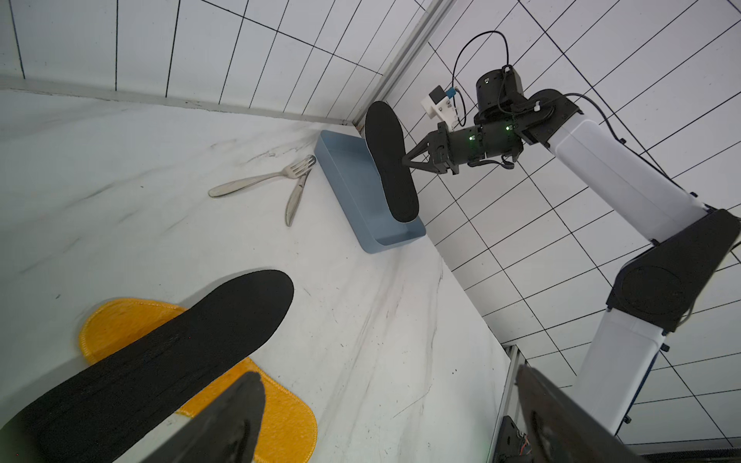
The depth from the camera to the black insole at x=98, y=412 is 0.199 meters.
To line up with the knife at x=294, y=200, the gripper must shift left.
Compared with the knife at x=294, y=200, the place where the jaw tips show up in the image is lower.
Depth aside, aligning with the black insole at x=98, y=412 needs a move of 0.218 meters left and 0.116 meters down.
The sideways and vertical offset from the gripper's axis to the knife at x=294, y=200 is 0.151 meters left and 0.067 meters down.
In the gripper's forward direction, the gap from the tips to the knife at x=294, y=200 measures 0.360 meters.
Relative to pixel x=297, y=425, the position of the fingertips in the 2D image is higher.
